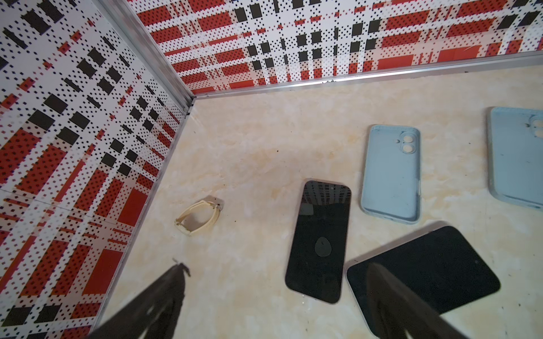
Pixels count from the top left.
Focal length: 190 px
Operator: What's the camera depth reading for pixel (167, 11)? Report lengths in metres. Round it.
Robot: 0.37
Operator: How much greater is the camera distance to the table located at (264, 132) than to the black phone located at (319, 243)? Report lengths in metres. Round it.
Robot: 0.12
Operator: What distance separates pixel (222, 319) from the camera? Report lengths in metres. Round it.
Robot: 0.25
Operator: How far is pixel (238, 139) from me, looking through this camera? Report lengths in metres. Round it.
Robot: 0.40
